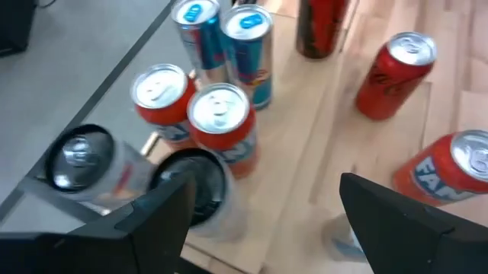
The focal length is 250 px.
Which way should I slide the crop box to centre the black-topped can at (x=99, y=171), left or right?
left
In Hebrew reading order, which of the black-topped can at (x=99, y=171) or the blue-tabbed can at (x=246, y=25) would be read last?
the black-topped can
